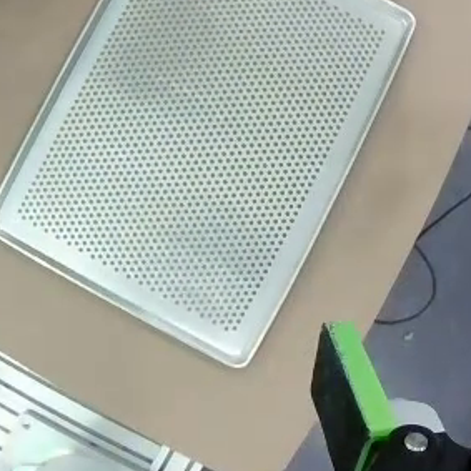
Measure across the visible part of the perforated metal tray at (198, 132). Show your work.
Physical size ≈ 30.9 cm
Edge pixels: (69, 57), (335, 197)
Apparent size = sqrt((335 - 69)^2 + (197 - 57)^2) = 301 px
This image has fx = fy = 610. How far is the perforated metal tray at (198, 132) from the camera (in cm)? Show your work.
Distance = focal length * physical size / apparent size = 610 * 30.9 / 301 = 62.6 cm
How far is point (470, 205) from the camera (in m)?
1.408
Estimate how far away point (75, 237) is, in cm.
61.6
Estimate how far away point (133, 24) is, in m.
0.627
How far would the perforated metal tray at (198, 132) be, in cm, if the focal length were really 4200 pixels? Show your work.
Distance = focal length * physical size / apparent size = 4200 * 30.9 / 301 = 431.2 cm
